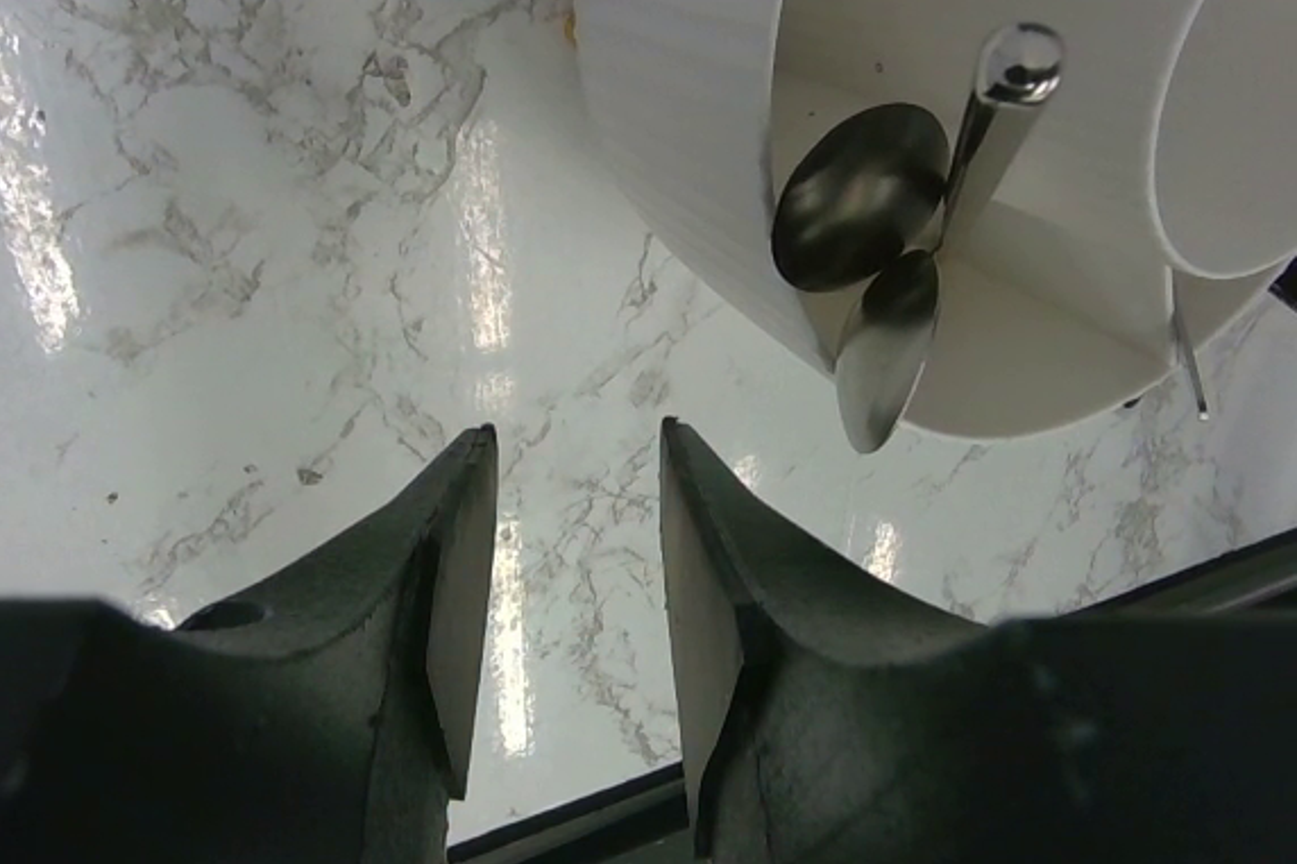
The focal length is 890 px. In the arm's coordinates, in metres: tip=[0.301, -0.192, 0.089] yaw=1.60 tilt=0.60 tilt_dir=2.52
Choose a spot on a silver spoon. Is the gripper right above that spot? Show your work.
Silver spoon: pixel (892, 323)
Spot straight below the gripper: (452, 287)
Gap right in the picture: about 0.037 m
Gap up in the picture: about 0.027 m, ignoring height (the point only appears below the landing spot because of the viewpoint)
Picture right, in the arm's axes = (cos(yaw), sin(yaw)) = (cos(1.60), sin(1.60)) = (-0.029, 1.000)
Picture up, in the arm's axes = (-sin(yaw), cos(yaw)) = (-1.000, -0.029)
Move = gap right * picture right + gap up * picture up = 0.037 * (-0.029, 1.000) + 0.027 * (-1.000, -0.029) = (-0.028, 0.036) m
Target = tip + move = (0.301, -0.192) + (-0.028, 0.036) = (0.273, -0.156) m
Length of the move = sqrt((-0.028)^2 + 0.036^2) = 0.046 m
Lined up (within 0.02 m)? 0.046 >= 0.02, so no
